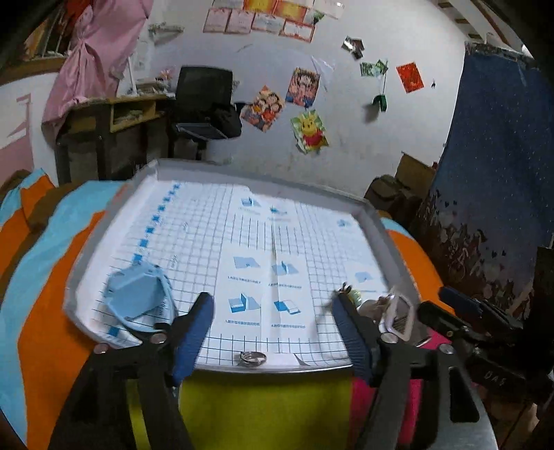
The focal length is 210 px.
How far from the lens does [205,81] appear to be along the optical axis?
127.1cm

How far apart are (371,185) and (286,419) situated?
1.416 metres

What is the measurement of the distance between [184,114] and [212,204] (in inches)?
55.75

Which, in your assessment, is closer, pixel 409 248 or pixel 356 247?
pixel 356 247

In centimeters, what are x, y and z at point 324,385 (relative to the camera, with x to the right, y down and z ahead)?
(4.7, 13.4, 16.0)

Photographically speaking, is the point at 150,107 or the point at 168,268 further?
the point at 150,107

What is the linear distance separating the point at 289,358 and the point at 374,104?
7.544 feet

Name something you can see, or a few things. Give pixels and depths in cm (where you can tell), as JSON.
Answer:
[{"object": "pale blue watch", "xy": [137, 294], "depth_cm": 12.8}, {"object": "small silver ring", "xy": [253, 357]}]

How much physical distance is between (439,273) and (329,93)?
5.736 ft

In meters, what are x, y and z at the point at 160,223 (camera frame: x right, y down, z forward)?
(-0.128, -0.019, 0.217)

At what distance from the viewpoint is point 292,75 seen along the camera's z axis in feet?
4.806

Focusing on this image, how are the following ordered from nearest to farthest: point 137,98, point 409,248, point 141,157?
point 409,248 < point 137,98 < point 141,157

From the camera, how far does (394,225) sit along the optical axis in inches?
16.71

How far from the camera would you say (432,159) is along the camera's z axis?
2036mm

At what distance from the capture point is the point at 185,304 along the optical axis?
0.164 m

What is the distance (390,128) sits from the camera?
1.807 m

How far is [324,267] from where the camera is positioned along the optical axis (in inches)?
9.55

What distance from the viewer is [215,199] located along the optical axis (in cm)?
27.2
